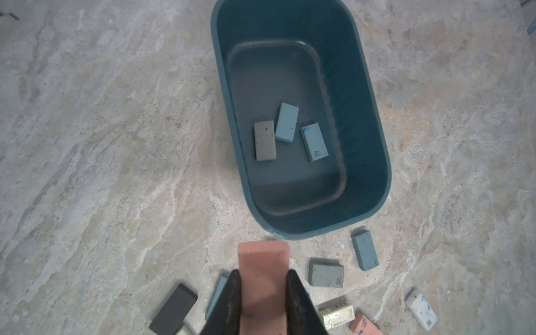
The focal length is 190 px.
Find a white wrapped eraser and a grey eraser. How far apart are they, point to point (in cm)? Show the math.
White wrapped eraser: at (336, 314), depth: about 22.9 cm
Grey eraser: at (326, 272), depth: about 23.4 cm
Offset across the image: about 4.7 cm
Depth offset = 23.4 - 22.9 = 0.5 cm
Total distance = sqrt(offset across the image^2 + depth offset^2) = sqrt(4.7^2 + 0.5^2) = 4.7 cm
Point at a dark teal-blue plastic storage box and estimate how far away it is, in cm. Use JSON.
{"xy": [362, 115], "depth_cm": 22.1}
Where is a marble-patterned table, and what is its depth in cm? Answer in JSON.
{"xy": [115, 144], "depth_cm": 20.6}
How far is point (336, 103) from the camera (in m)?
0.25
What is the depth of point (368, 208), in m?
0.20
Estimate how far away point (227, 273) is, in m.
0.22
